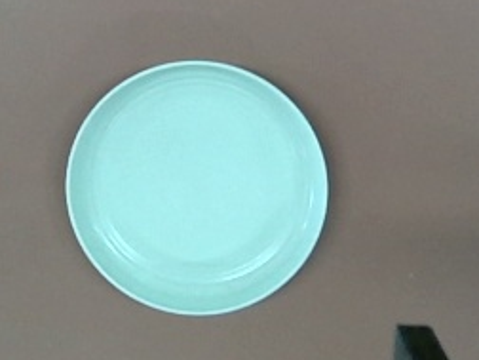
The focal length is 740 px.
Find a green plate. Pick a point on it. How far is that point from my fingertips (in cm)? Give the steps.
Where the fingertips would meet: pixel (184, 341), depth ≈ 16.4 cm
Green plate: pixel (196, 187), depth ≈ 57.4 cm
Forward = object depth − fingertip depth = 57.4 − 16.4 = 41.0 cm
Right of the fingertips ≈ -1.7 cm
Down from the fingertips ≈ 2.9 cm
Total distance = √(forward² + right² + down²) = √(41.0² + (-1.7)² + 2.9²) = 41.1 cm
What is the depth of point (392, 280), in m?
0.580
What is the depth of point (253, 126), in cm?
56.4
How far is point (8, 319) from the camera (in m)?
0.604
